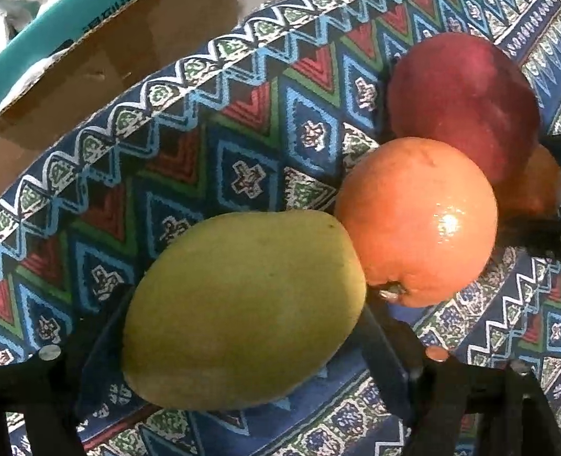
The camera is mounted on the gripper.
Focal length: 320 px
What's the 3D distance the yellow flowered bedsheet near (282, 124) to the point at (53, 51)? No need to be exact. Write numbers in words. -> No yellow flowered bedsheet in view.
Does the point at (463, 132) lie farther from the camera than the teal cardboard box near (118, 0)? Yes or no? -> No.
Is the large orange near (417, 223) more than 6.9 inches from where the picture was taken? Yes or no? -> No.
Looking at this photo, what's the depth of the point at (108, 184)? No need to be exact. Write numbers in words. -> Four inches.
